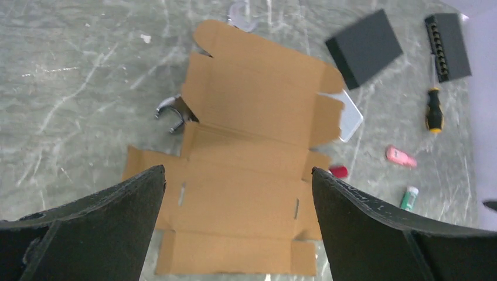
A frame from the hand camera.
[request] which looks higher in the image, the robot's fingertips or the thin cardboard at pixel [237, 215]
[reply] the robot's fingertips
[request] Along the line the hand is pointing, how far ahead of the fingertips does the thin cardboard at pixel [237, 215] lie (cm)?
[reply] 6.1 centimeters
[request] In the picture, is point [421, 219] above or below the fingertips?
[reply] below
